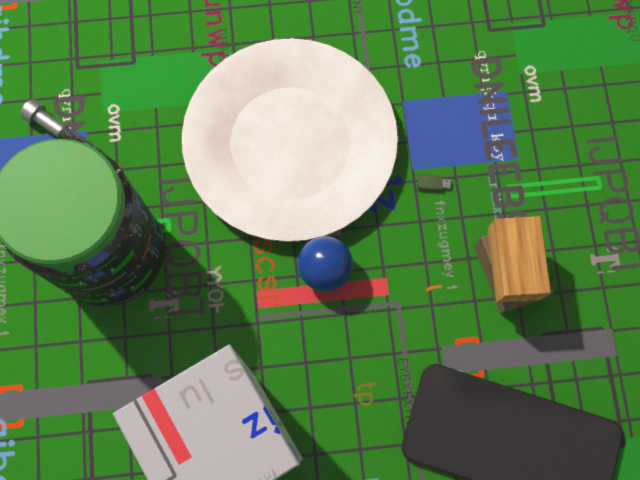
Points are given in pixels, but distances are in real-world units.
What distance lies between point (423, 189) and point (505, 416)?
189 mm

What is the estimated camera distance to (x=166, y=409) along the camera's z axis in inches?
16.59

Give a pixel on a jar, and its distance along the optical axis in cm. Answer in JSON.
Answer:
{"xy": [78, 222], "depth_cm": 50.7}

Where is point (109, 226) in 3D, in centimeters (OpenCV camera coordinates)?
(-13.1, -0.8, 50.7)

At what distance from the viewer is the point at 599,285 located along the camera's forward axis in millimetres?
648

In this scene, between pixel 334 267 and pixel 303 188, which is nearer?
pixel 334 267

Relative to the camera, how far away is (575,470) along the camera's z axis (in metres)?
0.605

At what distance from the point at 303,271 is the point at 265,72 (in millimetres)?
178

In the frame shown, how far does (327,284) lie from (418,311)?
0.265ft

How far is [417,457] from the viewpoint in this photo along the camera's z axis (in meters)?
0.606

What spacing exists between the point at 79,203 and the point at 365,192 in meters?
0.234

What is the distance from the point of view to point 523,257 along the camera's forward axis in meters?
0.592

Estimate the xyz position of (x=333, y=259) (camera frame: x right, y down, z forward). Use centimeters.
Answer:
(1.0, 1.5, 60.8)

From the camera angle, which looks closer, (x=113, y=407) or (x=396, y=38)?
(x=113, y=407)

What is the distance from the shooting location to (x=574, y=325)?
64.0cm

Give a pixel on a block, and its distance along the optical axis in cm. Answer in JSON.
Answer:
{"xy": [518, 259], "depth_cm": 59.2}

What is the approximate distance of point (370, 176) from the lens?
65.4 centimetres

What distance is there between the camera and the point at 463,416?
61.4cm

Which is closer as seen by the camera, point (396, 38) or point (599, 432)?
point (599, 432)
